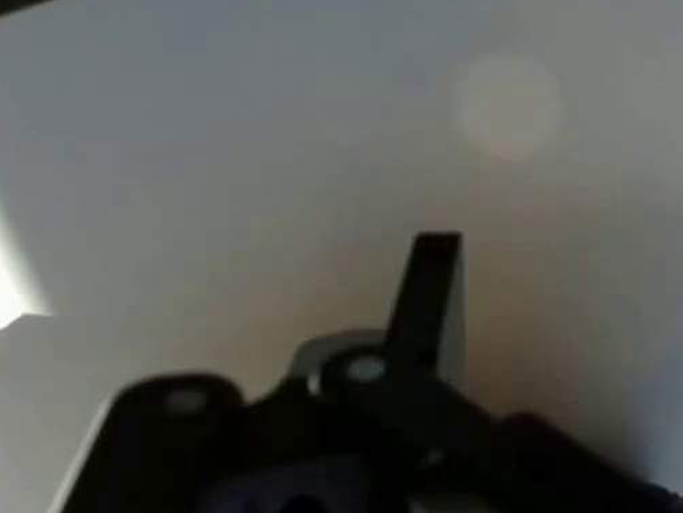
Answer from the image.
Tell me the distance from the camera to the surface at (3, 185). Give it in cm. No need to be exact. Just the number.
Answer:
43
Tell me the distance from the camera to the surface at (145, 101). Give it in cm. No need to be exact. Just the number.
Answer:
42
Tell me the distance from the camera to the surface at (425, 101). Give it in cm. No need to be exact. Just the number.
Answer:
41
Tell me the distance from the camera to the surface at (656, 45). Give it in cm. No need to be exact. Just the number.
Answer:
41
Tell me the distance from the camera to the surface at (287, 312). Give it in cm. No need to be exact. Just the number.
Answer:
44
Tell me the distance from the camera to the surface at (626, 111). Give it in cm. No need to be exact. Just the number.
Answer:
41
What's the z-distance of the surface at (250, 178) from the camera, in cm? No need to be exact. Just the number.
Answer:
43
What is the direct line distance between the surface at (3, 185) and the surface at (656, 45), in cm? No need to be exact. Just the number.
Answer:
27
